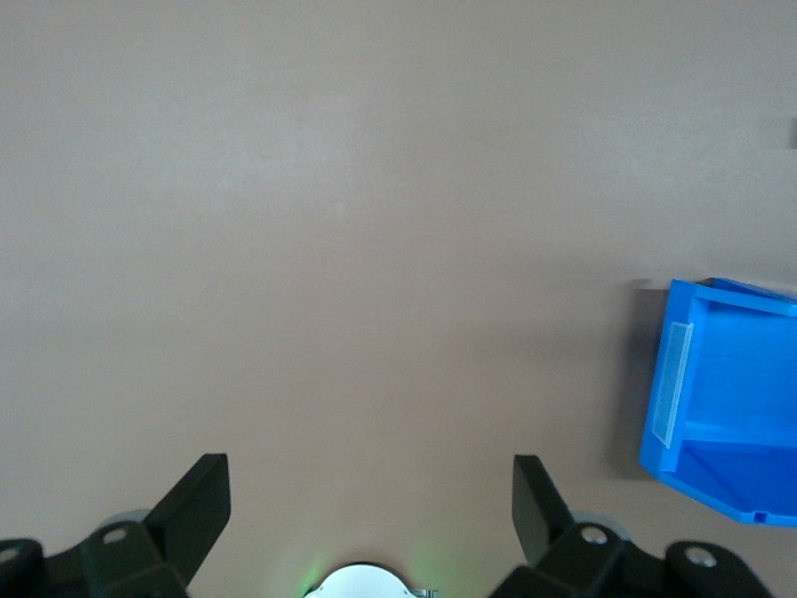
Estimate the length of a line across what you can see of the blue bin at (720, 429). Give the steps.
Physical size: about 26.8 cm
Opposite edges: (718, 279), (718, 510)
Size in the image = 510 - 279 = 231 px
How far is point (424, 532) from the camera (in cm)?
69.4
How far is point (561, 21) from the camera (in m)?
0.551
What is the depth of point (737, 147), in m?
0.568
